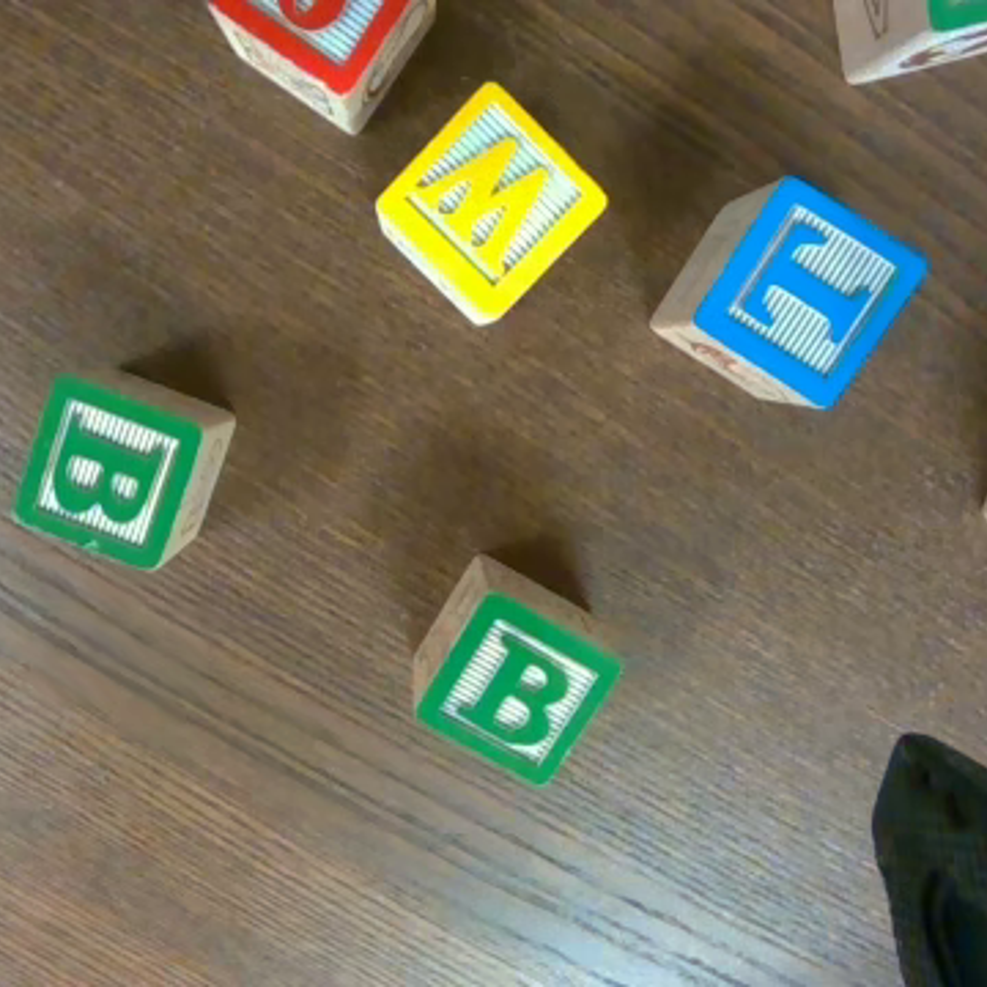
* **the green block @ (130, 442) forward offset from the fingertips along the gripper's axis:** 0.082 metres
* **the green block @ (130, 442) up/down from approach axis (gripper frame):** up by 0.008 metres
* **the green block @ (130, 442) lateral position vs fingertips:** left by 0.047 metres
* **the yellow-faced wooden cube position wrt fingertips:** right by 0.018 metres / up by 0.050 metres / forward by 0.089 metres
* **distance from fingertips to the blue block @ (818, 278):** 0.120 metres
